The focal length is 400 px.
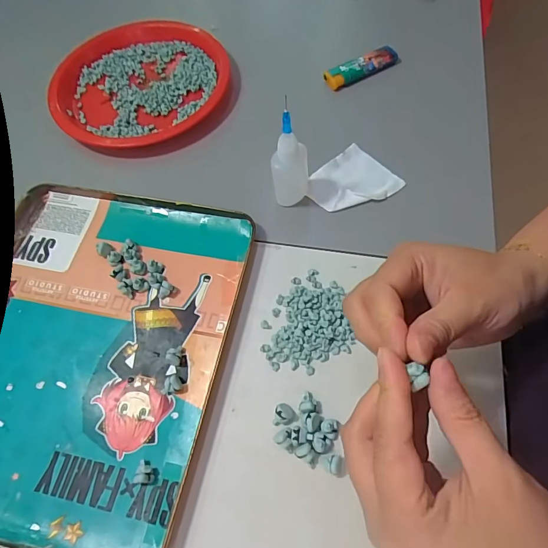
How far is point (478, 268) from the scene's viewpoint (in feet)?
0.679

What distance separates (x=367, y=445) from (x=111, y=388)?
0.192 metres

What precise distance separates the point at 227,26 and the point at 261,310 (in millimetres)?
453

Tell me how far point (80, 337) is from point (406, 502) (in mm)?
254

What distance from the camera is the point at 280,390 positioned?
10.93 inches

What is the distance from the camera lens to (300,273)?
1.036ft

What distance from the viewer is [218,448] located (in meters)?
0.264

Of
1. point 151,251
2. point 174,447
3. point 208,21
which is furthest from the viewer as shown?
point 208,21

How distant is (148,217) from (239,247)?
0.291 ft

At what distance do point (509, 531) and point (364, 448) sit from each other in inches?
2.23

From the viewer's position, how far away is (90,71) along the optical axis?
43.3 cm

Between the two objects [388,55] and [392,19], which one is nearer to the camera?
[388,55]

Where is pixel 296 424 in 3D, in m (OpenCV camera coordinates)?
(0.015, 0.100, 0.265)

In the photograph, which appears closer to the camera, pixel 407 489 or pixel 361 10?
pixel 407 489

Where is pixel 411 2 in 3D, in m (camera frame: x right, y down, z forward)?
(0.165, -0.326, 0.476)

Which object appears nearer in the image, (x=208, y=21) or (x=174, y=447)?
(x=174, y=447)

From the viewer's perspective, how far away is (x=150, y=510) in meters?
0.248

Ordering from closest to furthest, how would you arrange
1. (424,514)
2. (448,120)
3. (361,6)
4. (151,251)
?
1. (424,514)
2. (151,251)
3. (361,6)
4. (448,120)

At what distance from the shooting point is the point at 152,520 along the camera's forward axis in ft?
0.802

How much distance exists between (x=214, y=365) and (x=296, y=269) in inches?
3.84

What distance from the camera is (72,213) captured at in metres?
0.356

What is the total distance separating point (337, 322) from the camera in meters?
0.290

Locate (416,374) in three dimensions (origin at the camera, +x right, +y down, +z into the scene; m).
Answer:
(0.062, 0.044, 0.172)
